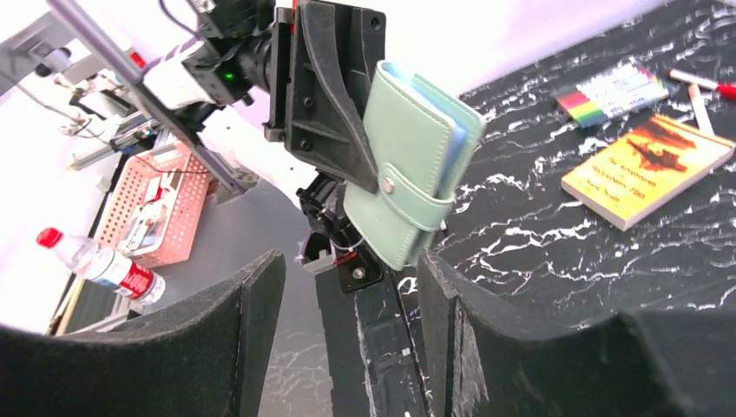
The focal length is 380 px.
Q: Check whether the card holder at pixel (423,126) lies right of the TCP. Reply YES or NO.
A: YES
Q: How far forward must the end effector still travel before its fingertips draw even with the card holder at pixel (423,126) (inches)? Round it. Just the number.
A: 3
